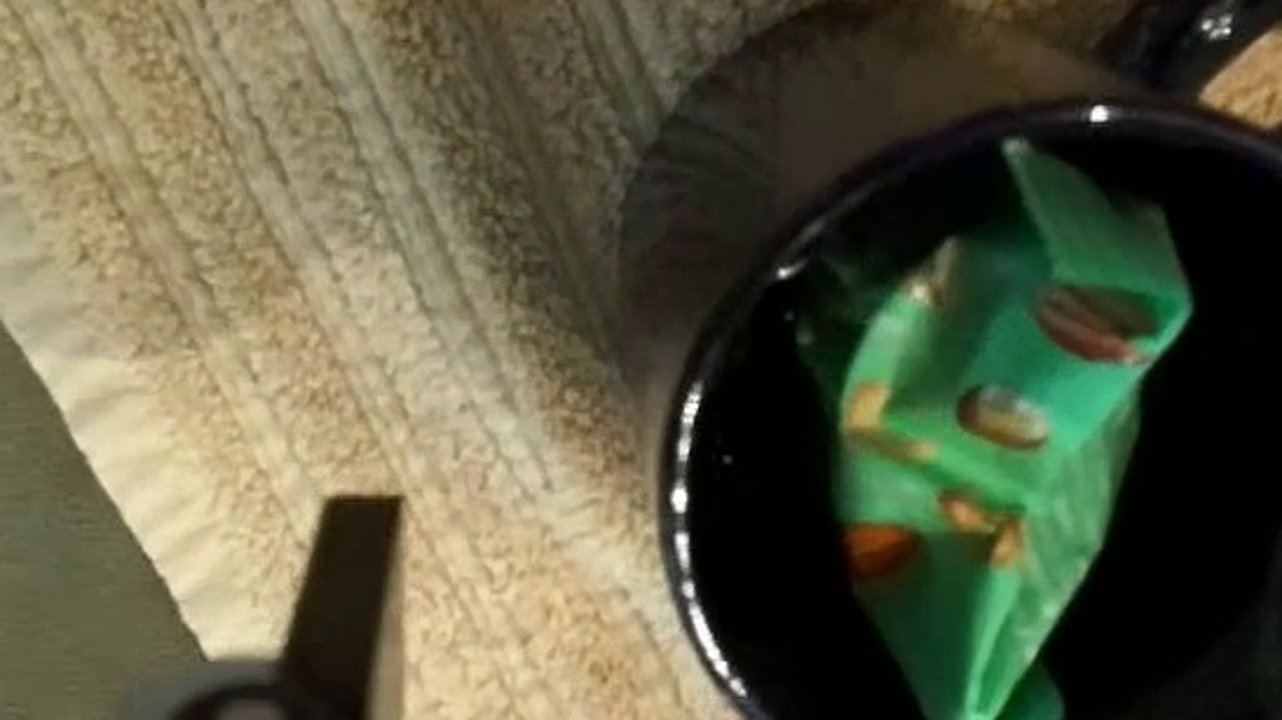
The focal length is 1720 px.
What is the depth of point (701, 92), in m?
0.258
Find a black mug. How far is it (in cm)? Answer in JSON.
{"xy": [823, 153], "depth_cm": 18.3}
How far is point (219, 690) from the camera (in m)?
0.119
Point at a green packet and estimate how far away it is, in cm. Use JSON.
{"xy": [990, 352], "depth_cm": 19.5}
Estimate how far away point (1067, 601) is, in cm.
20.8
